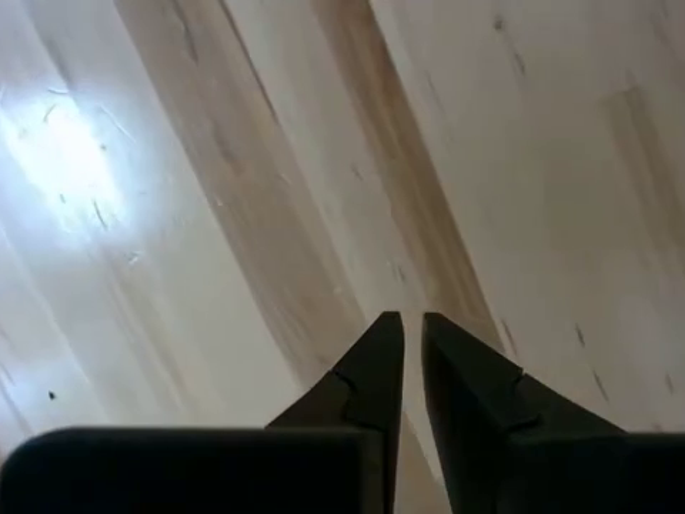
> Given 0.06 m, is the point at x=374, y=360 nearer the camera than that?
nope
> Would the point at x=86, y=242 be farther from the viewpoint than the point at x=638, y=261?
yep
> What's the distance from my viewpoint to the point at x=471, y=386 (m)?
0.069 m
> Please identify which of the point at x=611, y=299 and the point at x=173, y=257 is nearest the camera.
the point at x=611, y=299
